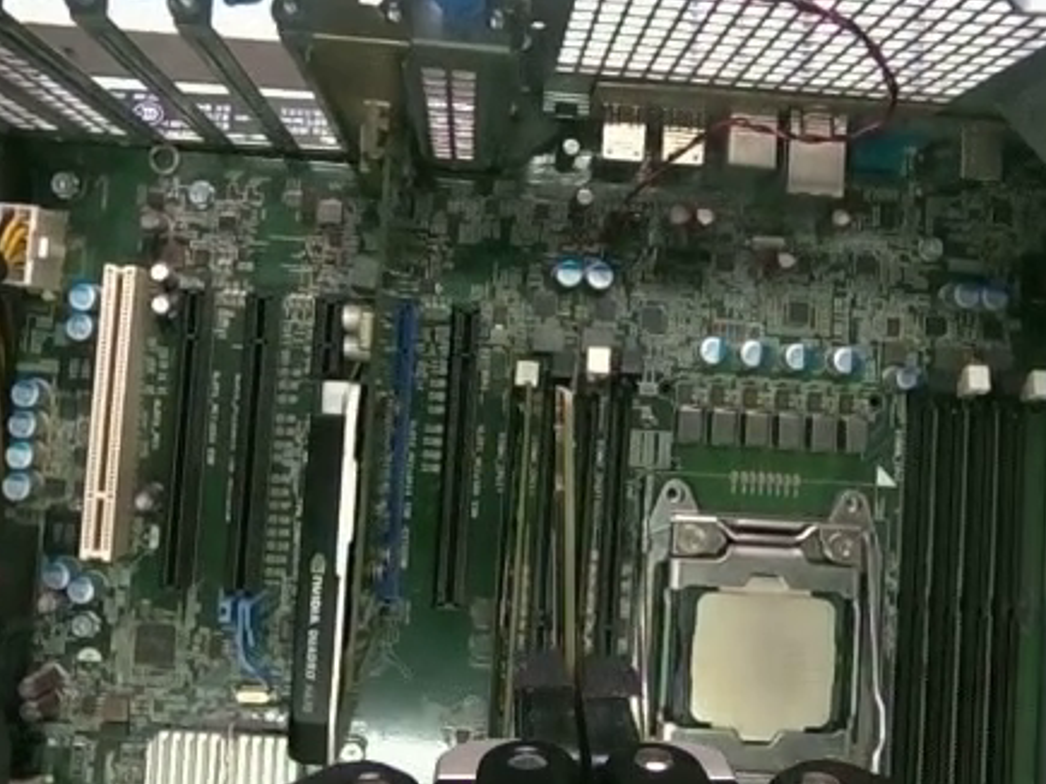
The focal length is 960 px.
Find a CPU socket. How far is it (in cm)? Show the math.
Position in the image: (768, 662)
Edge pixels: (640, 630), (876, 630)
Apparent span = 876 - 640 = 236 px
Actual span: about 7.3 cm
Distance from the camera = focal length * actual span / apparent span = 960 * 7.3 / 236 = 29.7 cm
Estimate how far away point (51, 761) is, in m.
0.28
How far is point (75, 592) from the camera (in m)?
0.28
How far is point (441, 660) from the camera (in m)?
0.29
